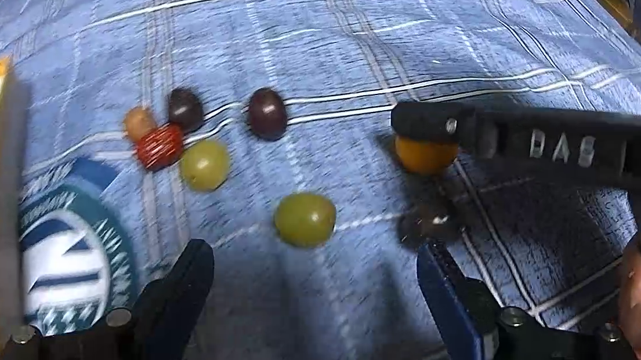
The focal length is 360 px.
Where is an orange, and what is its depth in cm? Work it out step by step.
Location: (425, 158)
Edge pixels: (396, 152), (452, 161)
Span in pixels = √((452 - 396)² + (161 - 152)²) = 57 px
Actual span ≈ 2.8 cm
Distance = focal length · actual span / span in pixels = 360 · 2.8 / 57 = 17.7 cm
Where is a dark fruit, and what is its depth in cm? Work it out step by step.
Location: (267, 116)
Edge pixels: (267, 87), (267, 140)
Span in pixels = 140 - 87 = 53 px
Actual span ≈ 2.8 cm
Distance = focal length · actual span / span in pixels = 360 · 2.8 / 53 = 19.0 cm
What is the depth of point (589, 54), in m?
0.270
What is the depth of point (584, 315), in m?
0.123
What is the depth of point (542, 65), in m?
0.247
